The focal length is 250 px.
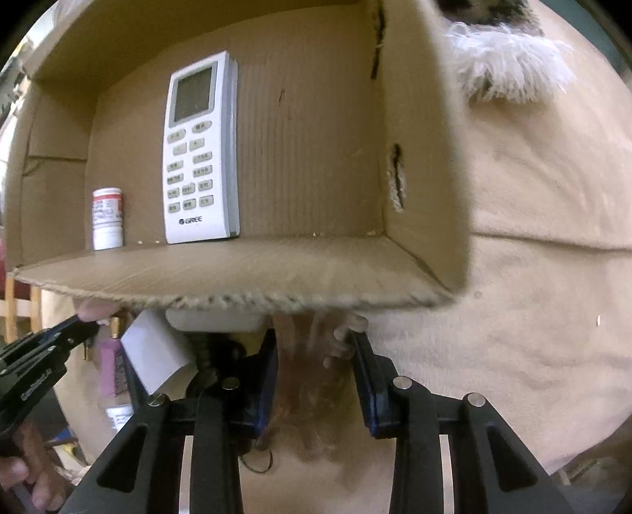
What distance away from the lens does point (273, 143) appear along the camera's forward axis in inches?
5.00

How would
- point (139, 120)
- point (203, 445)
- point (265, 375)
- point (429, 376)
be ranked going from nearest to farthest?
point (203, 445) → point (265, 375) → point (429, 376) → point (139, 120)

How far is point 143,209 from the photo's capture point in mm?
148

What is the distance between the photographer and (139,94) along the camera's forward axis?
14.7cm

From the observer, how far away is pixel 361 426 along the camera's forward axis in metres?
0.103

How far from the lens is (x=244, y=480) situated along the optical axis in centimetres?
11.0

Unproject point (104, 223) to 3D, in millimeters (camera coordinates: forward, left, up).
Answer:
(126, 146, 26)

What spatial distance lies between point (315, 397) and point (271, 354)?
3.8 cm

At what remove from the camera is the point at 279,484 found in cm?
10.6

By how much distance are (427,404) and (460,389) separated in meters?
0.063

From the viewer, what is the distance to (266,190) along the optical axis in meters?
0.125

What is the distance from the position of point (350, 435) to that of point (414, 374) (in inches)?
1.83

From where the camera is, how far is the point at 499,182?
0.380 ft

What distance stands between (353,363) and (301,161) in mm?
101

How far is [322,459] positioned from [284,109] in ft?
0.659

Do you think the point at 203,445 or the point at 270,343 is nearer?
the point at 203,445

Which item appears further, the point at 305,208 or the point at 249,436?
the point at 305,208

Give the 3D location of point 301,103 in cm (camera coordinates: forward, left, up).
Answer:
(12.5, 0.8, 8.9)

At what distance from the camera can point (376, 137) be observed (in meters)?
0.121

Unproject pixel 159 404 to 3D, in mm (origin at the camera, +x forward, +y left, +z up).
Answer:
(59, 51, -47)

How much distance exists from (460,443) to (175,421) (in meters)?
0.089

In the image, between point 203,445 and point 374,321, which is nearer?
point 203,445

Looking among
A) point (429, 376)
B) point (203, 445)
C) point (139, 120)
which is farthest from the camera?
point (139, 120)
